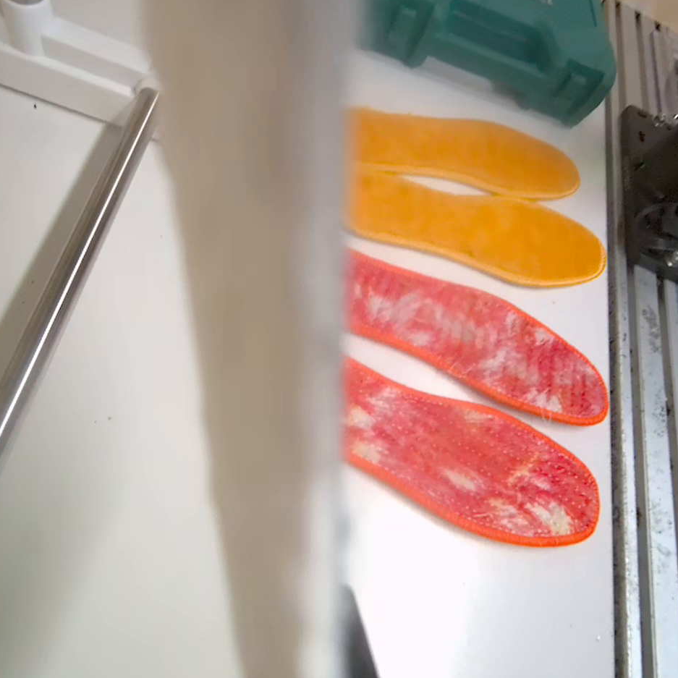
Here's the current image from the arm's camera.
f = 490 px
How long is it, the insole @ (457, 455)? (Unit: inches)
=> 6.6 in
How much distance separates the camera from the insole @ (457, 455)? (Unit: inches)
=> 11.5 in
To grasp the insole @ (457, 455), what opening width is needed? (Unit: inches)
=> 2.9 in
